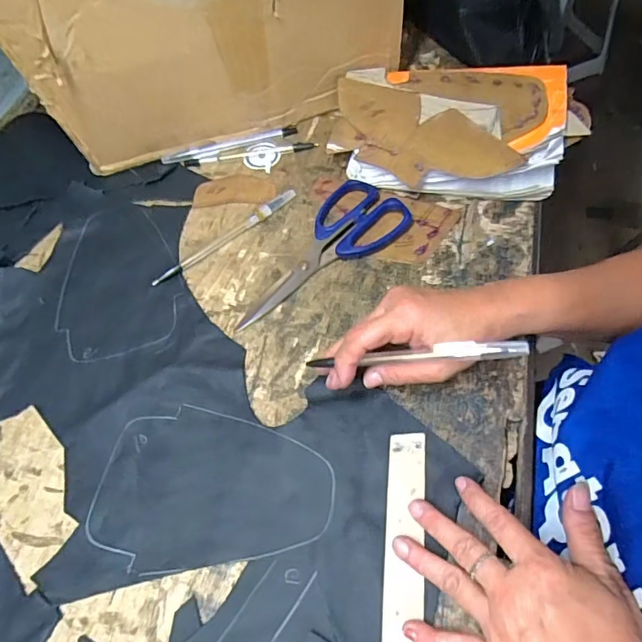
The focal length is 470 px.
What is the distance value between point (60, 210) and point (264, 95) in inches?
9.32

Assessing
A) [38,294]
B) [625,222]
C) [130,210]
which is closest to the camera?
[38,294]

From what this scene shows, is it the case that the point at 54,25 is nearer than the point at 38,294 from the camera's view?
Yes

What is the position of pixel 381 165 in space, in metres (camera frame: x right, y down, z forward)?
(0.059, -0.149, 0.441)

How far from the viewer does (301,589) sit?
0.981 feet

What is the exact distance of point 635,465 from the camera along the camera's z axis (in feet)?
0.809

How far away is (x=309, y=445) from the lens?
340mm

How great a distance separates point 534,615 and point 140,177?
19.86 inches

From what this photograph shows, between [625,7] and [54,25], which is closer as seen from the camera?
[54,25]

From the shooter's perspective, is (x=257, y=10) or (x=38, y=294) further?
(x=38, y=294)

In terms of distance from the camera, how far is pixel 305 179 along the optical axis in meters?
0.483

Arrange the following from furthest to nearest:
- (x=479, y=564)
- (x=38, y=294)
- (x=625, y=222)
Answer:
1. (x=625, y=222)
2. (x=38, y=294)
3. (x=479, y=564)

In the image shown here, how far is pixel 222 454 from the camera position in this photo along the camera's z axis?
0.352 metres

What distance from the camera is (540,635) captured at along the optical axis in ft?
0.745

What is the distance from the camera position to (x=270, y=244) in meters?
0.447

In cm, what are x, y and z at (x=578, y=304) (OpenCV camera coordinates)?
(18.3, -1.2, 31.6)

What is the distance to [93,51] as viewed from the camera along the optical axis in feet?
1.300

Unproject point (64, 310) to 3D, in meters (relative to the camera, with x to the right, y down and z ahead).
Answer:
(-0.226, -0.010, 0.438)

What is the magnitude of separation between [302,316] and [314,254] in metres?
0.064

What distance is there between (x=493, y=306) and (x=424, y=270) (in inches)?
4.18

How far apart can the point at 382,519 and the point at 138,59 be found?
0.416 meters

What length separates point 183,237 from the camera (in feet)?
1.529
